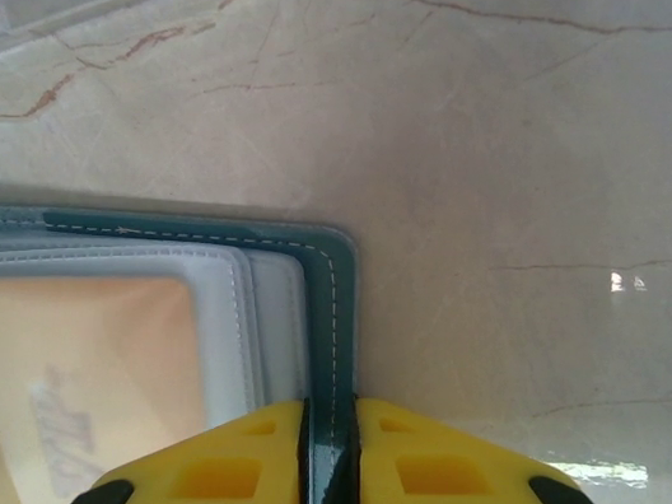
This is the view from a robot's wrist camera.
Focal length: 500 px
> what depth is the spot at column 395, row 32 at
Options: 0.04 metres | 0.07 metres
0.07 metres
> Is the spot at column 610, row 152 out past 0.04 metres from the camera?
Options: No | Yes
Yes
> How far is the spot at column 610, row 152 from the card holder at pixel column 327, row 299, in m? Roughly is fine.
0.05 metres
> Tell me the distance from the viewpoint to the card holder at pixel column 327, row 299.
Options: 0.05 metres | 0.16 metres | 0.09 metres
0.09 metres
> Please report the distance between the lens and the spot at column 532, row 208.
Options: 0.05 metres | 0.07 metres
0.07 metres
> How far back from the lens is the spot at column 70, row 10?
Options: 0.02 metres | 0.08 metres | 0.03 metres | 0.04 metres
0.08 metres
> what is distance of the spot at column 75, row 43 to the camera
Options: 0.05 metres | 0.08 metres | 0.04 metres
0.08 metres
